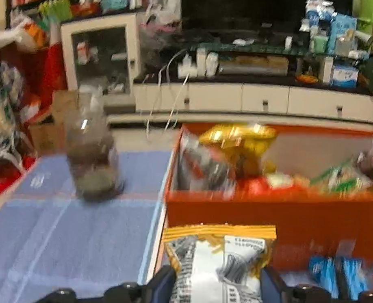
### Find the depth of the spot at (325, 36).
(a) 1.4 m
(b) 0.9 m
a

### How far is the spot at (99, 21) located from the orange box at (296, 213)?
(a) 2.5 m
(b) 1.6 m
b

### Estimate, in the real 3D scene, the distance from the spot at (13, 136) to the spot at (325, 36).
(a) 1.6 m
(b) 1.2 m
a

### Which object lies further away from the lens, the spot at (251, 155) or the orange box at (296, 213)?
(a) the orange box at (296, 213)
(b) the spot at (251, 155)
b

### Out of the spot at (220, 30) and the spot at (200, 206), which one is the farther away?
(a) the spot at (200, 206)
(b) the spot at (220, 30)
b

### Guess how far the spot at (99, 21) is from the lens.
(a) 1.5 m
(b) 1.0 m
a

